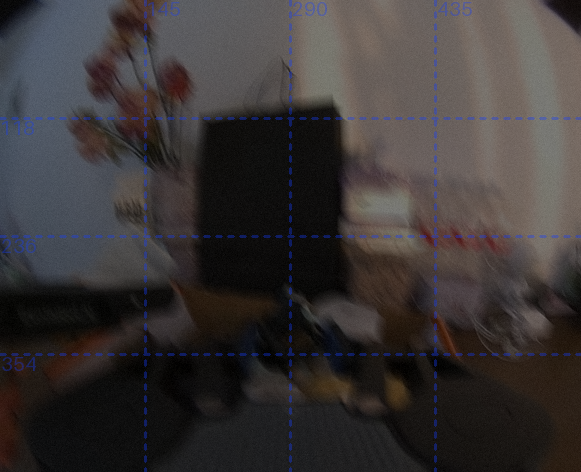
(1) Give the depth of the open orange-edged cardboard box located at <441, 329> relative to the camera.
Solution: About 9.4 in.
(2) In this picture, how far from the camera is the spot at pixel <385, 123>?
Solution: It's roughly 17.2 in from the lens.
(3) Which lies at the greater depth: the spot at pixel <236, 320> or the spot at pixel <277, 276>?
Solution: The spot at pixel <277, 276>, I'd say.
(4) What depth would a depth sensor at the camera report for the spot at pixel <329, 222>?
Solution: Roughly 15.8 in.
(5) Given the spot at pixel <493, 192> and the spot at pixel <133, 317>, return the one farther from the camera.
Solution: The spot at pixel <493, 192> is the farther one.
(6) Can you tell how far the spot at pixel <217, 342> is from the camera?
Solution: Roughly 3.6 in from the viewpoint.
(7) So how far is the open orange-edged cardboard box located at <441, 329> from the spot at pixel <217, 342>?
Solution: 9.2 in or so.
